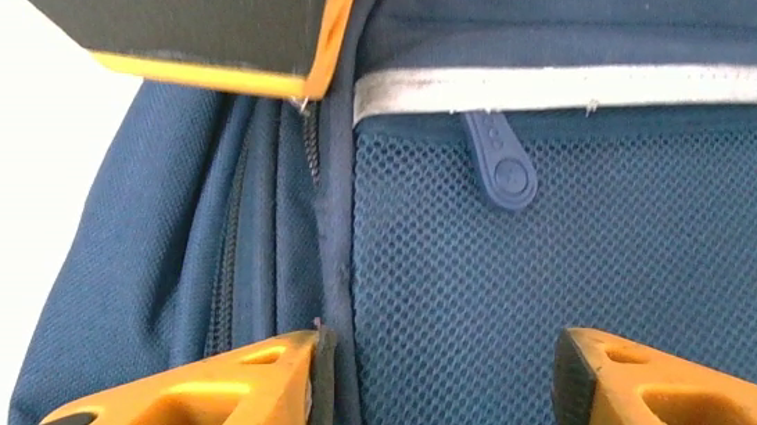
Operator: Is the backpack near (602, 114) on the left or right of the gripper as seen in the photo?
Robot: Right.
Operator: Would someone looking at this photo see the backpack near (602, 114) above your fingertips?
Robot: Yes.
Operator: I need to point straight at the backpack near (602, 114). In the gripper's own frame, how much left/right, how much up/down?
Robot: It's 0.034 metres to the right and 0.029 metres up in the gripper's frame.
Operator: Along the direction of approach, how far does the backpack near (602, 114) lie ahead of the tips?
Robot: About 0.046 metres along the axis.
